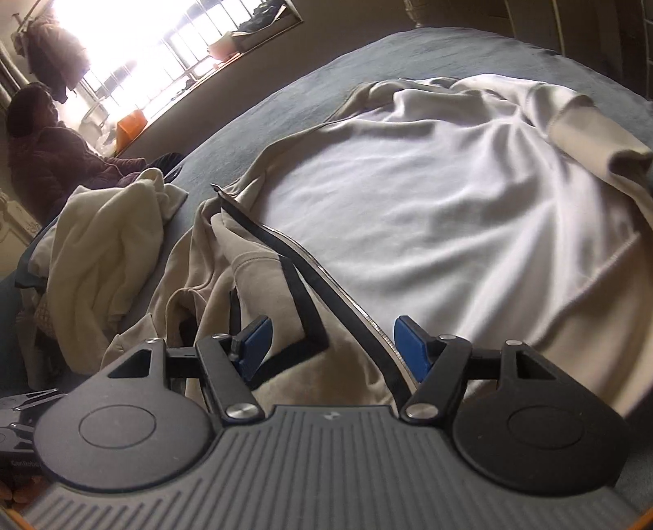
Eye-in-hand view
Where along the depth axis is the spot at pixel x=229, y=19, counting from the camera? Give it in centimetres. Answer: 158.2
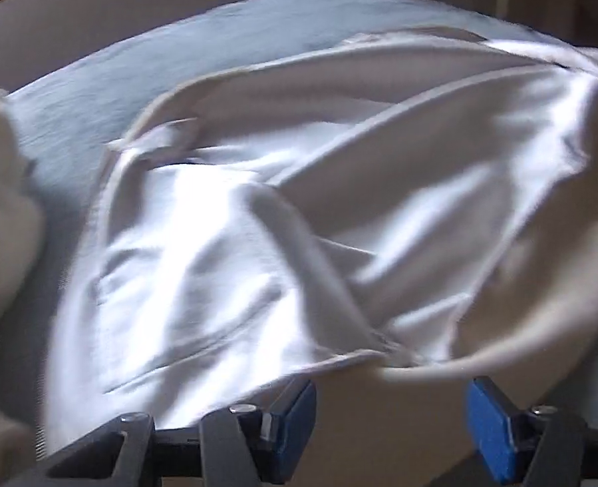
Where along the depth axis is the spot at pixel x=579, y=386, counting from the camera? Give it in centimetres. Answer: 25.4
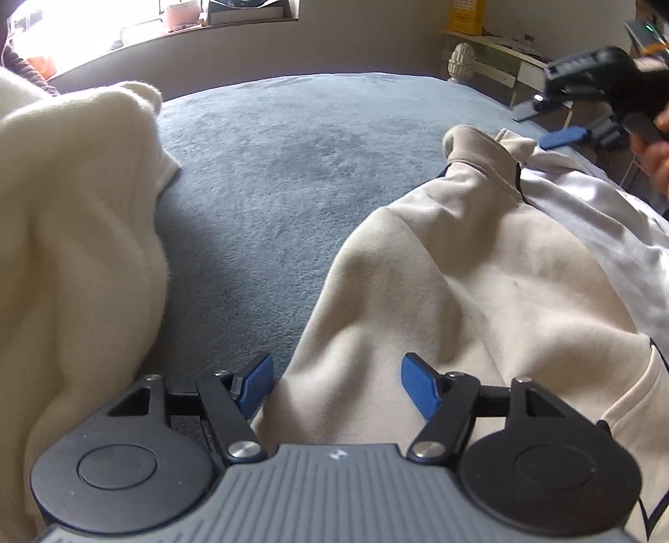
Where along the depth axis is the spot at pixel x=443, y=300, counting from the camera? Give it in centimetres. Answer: 15.7
